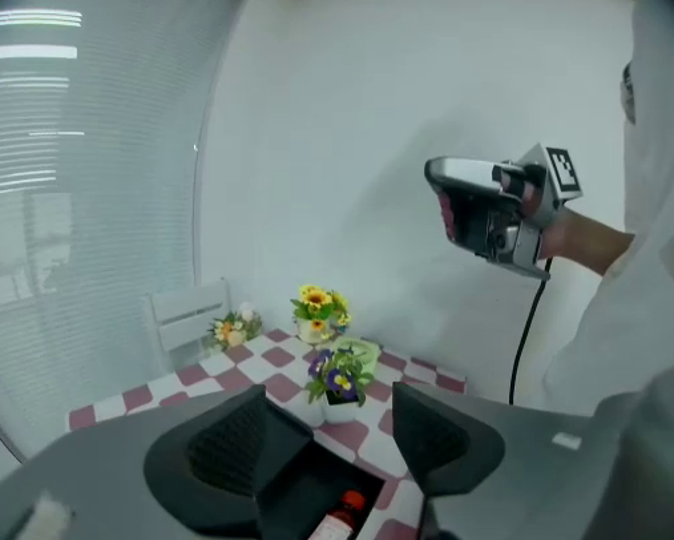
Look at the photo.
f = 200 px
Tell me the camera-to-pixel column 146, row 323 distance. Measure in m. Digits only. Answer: 0.577
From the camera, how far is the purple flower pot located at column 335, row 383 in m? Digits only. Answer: 0.297
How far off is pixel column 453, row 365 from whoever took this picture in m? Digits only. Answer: 0.536
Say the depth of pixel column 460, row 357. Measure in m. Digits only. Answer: 0.527
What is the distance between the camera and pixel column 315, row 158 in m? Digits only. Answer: 0.736
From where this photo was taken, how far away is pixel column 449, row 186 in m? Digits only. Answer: 0.192
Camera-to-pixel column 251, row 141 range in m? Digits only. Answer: 0.849
